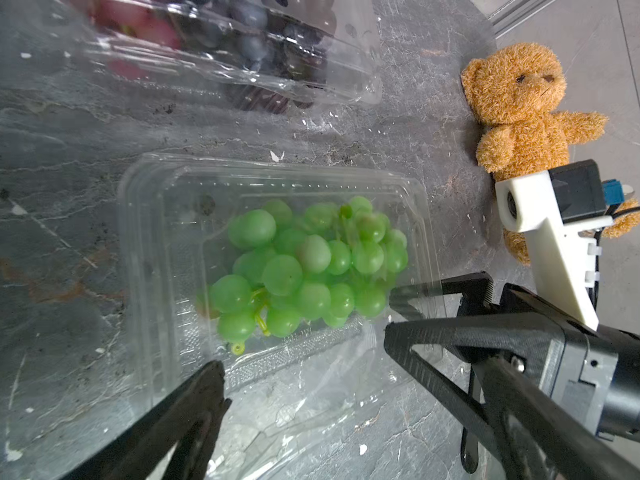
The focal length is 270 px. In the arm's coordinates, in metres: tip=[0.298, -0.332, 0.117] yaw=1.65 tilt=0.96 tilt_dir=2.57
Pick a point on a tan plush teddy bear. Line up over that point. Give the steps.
Tan plush teddy bear: pixel (515, 84)
Going straight down, the gripper lands at: (251, 346)
Gap right in the picture ≈ 0.306 m
Gap up in the picture ≈ 0.298 m
Picture right, in the arm's axes = (cos(yaw), sin(yaw)) = (cos(1.65), sin(1.65)) = (-0.079, 0.997)
Picture up, in the arm's axes = (-sin(yaw), cos(yaw)) = (-0.997, -0.079)
Move = gap right * picture right + gap up * picture up = 0.306 * (-0.079, 0.997) + 0.298 * (-0.997, -0.079) = (-0.321, 0.282) m
New position = tip + move = (0.298, -0.332) + (-0.321, 0.282) = (-0.023, -0.050) m
Distance to move = sqrt((-0.321)^2 + 0.282^2) = 0.427 m
Already lined up (within 0.02 m)? 0.427 >= 0.02, so no
